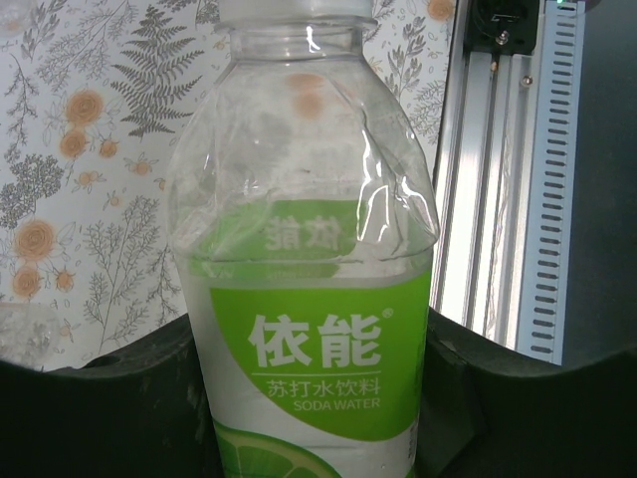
Question: Which is at a greater distance from the camera, the surface at x=508, y=326 or the bottle @ x=309, y=299?
Answer: surface at x=508, y=326

Question: Could you estimate how far the surface at x=517, y=229 is from the camera, in centimetres? Just the number.
Answer: 36.7

Question: Which one is closer to the lens, the surface at x=425, y=327 or the surface at x=176, y=99, in this image?
Answer: surface at x=425, y=327

Question: Find the depth of the surface at x=482, y=41. Report lengths in centimetres. Just the number.
Answer: 39.5

